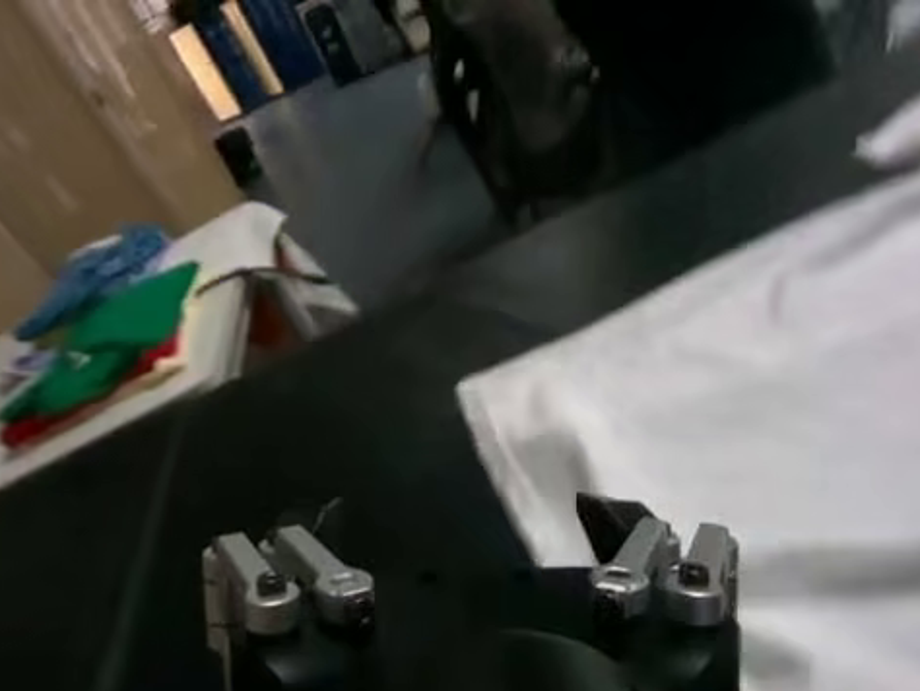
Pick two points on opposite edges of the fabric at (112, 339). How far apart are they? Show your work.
Actual size: about 29.7 cm
Endpoints: (29, 417), (193, 264)
Size in the image = sqrt((193 - 29)^2 + (417 - 264)^2) = 224 px
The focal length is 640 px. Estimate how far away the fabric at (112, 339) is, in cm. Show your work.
Depth = focal length * actual size / size in the image = 640 * 29.7 / 224 = 84.9 cm
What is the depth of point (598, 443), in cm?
36.5
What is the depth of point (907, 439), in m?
0.30
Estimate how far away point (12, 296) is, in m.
2.03
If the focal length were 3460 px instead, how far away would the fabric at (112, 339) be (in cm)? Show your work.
Depth = focal length * actual size / size in the image = 3460 * 29.7 / 224 = 458.8 cm
